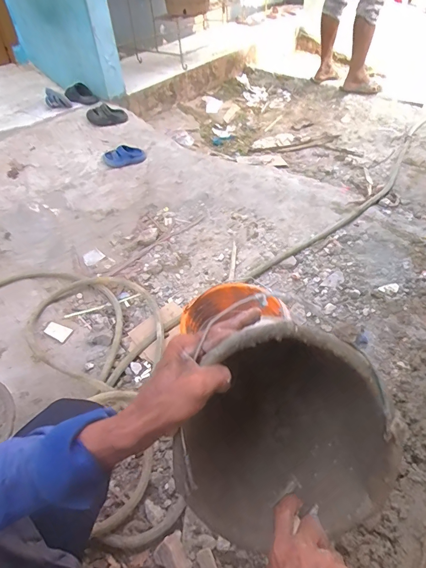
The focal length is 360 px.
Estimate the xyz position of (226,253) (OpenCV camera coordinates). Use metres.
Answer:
(0.047, -0.103, 1.239)

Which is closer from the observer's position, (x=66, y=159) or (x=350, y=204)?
(x=350, y=204)

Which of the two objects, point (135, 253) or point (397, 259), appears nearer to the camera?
point (397, 259)

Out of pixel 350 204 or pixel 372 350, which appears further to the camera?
pixel 350 204

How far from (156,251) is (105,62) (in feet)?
3.62

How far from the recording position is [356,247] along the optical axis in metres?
1.20

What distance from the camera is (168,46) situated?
2353 millimetres

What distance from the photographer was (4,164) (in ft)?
4.73

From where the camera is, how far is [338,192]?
55.57 inches

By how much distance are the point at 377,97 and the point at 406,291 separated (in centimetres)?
151.7

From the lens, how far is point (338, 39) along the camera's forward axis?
2091 millimetres

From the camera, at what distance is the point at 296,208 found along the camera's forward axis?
4.286 feet

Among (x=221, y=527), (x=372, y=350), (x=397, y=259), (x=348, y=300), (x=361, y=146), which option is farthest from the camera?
(x=361, y=146)

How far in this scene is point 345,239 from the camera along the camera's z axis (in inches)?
47.90

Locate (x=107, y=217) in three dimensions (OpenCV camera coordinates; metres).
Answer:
(-0.413, -0.262, 1.416)

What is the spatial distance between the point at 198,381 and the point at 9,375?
80.5cm

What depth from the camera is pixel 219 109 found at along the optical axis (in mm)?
2151

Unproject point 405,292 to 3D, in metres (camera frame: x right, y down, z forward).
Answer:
(0.564, 0.023, 1.054)

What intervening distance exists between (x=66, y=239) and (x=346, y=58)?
1997 millimetres

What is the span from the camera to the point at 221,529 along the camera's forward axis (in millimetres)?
440

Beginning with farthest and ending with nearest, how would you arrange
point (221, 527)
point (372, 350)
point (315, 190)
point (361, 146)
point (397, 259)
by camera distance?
1. point (361, 146)
2. point (315, 190)
3. point (397, 259)
4. point (372, 350)
5. point (221, 527)

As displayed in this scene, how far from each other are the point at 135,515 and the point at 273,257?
31.55 inches

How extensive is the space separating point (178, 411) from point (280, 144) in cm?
180.3
